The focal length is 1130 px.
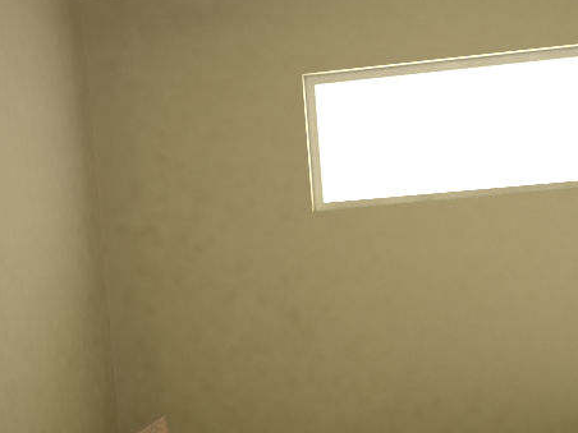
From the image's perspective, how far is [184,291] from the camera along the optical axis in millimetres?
7161

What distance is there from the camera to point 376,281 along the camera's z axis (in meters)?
6.97

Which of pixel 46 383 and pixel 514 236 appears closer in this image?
pixel 46 383

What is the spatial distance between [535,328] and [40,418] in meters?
2.96

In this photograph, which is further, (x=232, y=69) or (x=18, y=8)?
(x=232, y=69)

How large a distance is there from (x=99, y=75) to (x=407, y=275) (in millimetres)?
2319

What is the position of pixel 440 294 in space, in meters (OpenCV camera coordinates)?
(0.92, 0.48, 6.90)

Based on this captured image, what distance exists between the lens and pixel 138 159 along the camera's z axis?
23.7 feet

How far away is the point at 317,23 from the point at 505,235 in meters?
1.72

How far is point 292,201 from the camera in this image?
706 cm

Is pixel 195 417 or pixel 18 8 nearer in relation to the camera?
pixel 18 8

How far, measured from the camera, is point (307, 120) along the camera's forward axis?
713cm

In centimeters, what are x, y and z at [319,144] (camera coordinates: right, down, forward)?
(19, -44, 713)

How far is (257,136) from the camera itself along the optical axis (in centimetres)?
710

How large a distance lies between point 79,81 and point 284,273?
1746mm

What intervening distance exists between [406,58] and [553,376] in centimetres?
211

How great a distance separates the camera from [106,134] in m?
7.26

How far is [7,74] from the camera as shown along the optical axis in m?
5.98

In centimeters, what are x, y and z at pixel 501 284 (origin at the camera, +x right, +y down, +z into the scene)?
(128, 41, 685)

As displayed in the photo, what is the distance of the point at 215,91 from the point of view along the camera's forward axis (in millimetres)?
7151

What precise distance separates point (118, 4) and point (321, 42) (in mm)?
1318
